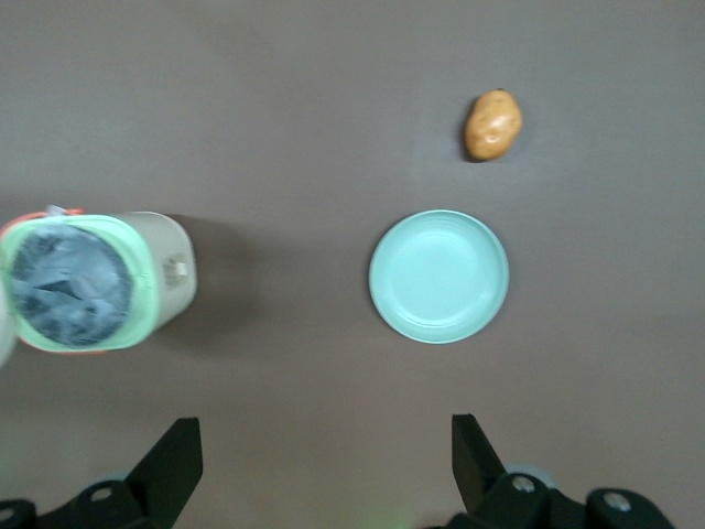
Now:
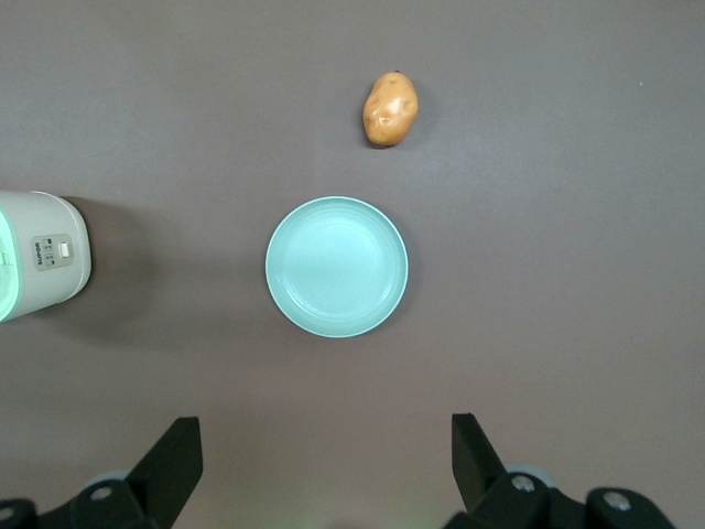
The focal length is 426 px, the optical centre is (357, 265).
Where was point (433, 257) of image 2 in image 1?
[527, 265]
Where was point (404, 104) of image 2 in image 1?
[511, 121]
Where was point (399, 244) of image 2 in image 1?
[497, 254]
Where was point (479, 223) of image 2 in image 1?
[572, 231]
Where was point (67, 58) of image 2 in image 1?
[171, 80]
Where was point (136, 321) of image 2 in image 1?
[238, 332]
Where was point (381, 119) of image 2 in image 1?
[489, 137]
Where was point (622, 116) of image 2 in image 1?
out of view
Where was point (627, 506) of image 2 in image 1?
on the gripper
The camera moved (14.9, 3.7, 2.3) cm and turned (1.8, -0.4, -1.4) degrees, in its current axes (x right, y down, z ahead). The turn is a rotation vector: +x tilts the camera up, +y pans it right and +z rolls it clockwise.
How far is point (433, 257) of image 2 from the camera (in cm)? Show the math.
Match in image 1: (527, 265)
Lens distortion: small
Corrected for the turn = (527, 265) rotated by (-1.8, 0.4, 1.4) degrees = (530, 283)
Parallax in x = 530 - 433 = 97 px
Pixels from centre = 530 - 357 = 173 px
Depth = (focal length * move right - pixels from centre * move ahead) / parallax = (426 * 14.9 - 173 * 2.3) / 97 = (6347.4 - 397.9) / 97 = 5949.5 / 97 = 61.3 cm
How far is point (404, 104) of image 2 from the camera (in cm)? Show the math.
Match in image 1: (511, 121)
Lens distortion: small
Corrected for the turn = (511, 121) rotated by (-1.8, 0.4, 1.4) degrees = (516, 139)
Parallax in x = 516 - 404 = 112 px
Pixels from centre = 516 - 357 = 159 px
Depth = (focal length * move right - pixels from centre * move ahead) / parallax = (426 * 14.9 - 159 * 2.3) / 112 = (6347.4 - 365.7) / 112 = 5981.7 / 112 = 53.4 cm
